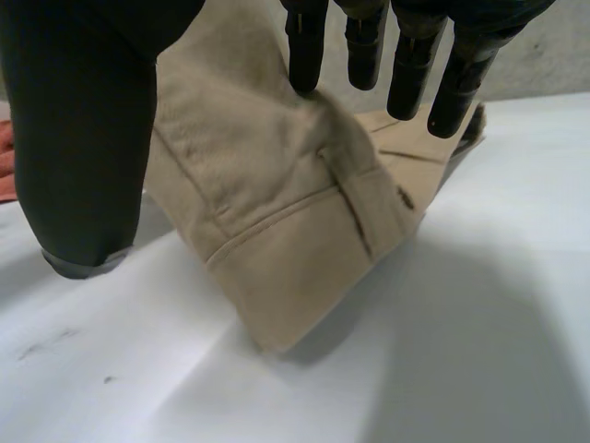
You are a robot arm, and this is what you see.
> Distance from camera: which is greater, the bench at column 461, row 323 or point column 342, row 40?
Looks like point column 342, row 40.
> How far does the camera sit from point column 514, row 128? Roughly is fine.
Around 40 centimetres.
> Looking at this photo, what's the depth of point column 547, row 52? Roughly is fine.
That's 57 centimetres.
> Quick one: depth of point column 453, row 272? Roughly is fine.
About 18 centimetres.
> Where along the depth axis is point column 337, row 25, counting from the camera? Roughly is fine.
It's 69 centimetres away.
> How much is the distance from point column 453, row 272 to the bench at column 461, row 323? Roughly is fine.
Around 4 centimetres.
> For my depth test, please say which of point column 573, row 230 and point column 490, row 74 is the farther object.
Point column 490, row 74 is the more distant one.
